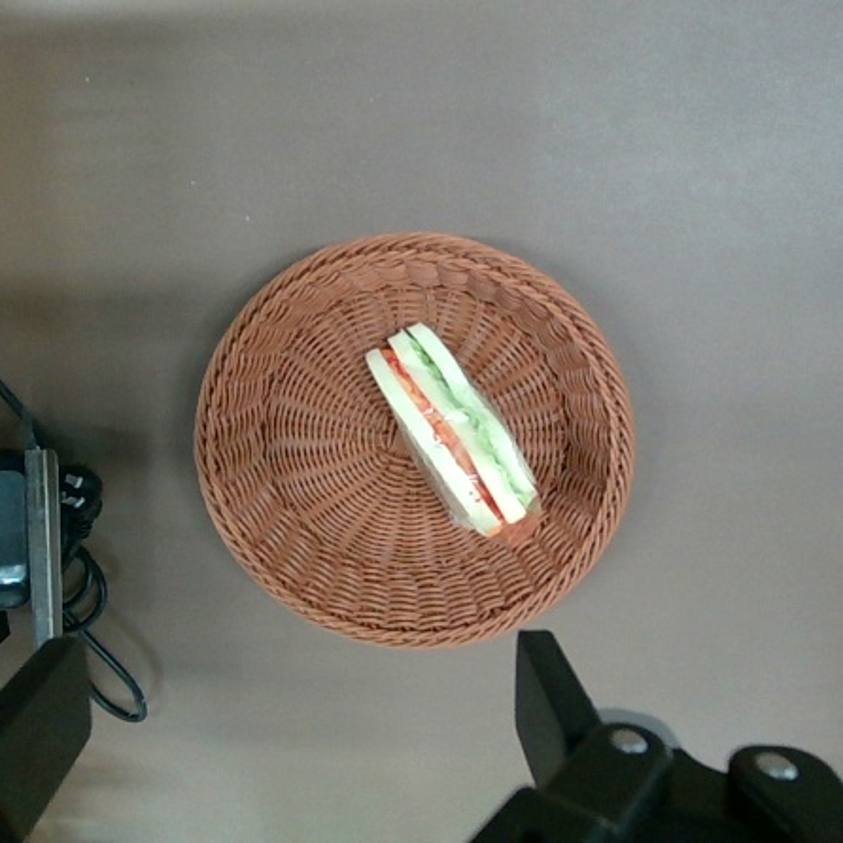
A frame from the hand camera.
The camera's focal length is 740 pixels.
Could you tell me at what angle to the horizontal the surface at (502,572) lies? ~49°
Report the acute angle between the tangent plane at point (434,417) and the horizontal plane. ~45°
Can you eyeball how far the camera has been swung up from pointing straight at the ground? ~18°
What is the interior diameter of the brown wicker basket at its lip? ~10.8 inches
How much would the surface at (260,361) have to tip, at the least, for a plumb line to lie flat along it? ~31°
